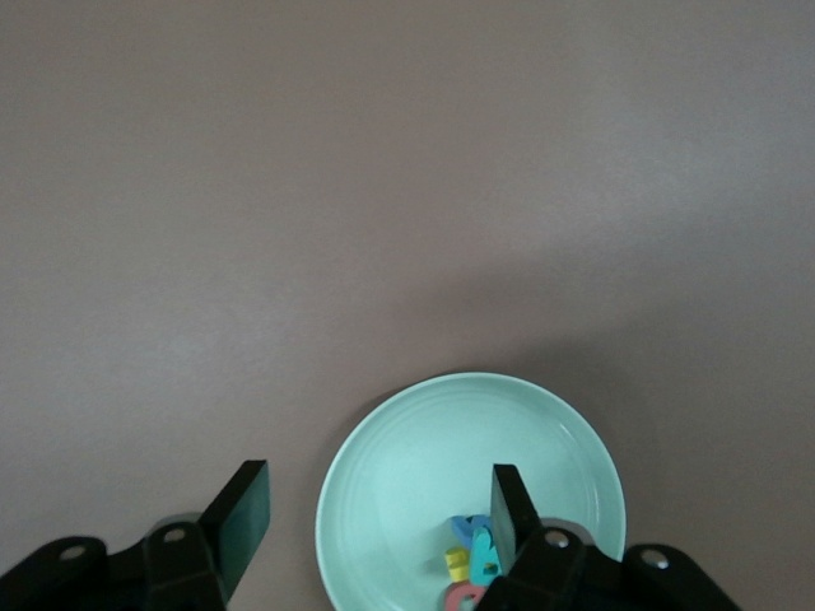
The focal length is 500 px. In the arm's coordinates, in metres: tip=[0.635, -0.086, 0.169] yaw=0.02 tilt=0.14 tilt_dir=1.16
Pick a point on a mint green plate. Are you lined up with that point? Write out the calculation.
Mint green plate: at (411, 467)
Where the gripper would land: (382, 417)
Offset right in the image ≈ 0.019 m
Offset up in the image ≈ -0.038 m
Image right, in the arm's axes = (cos(yaw), sin(yaw)) = (cos(0.02), sin(0.02)) = (1.000, 0.020)
Image up, in the arm's axes = (-sin(yaw), cos(yaw)) = (-0.020, 1.000)
Move = offset right · image right + offset up · image up = 0.019 · (1.000, 0.020) + (-0.038) · (-0.020, 1.000) = (0.020, -0.038) m
Target = tip + move = (0.635, -0.086) + (0.020, -0.038) = (0.655, -0.124) m
Length of the move = √(0.020² + (-0.038)²) = 0.043 m
Lined up (within 0.02 m)? 0.043 ≥ 0.02, so no
